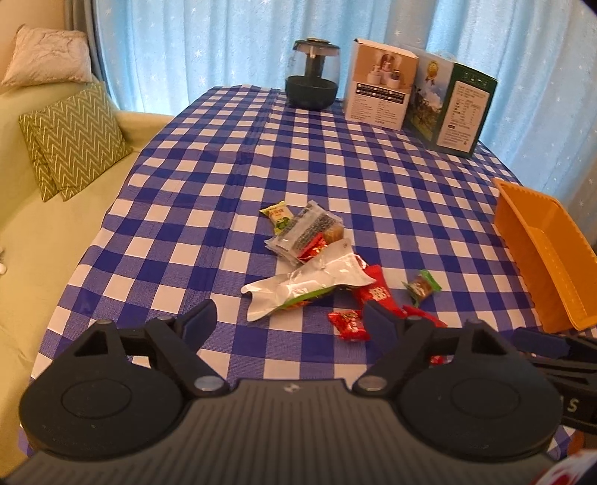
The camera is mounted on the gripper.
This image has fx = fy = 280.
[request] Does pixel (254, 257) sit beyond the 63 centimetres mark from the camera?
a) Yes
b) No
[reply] b)
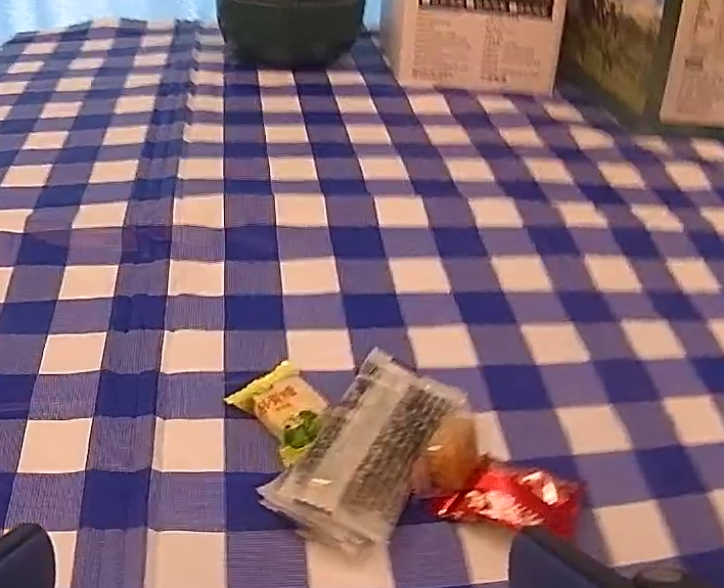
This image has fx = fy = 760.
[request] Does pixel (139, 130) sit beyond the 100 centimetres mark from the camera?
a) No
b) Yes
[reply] a)
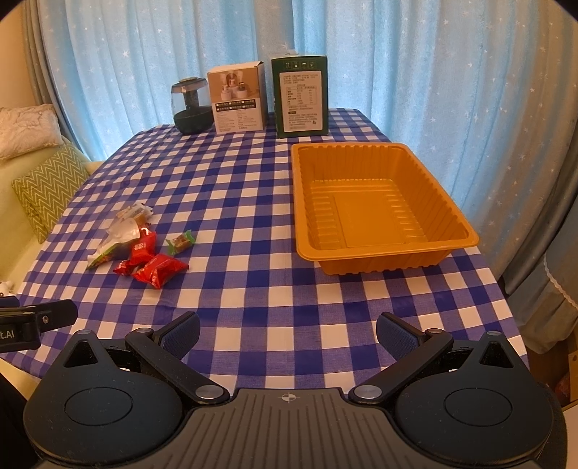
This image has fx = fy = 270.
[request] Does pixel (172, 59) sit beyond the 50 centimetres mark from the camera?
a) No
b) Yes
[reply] b)
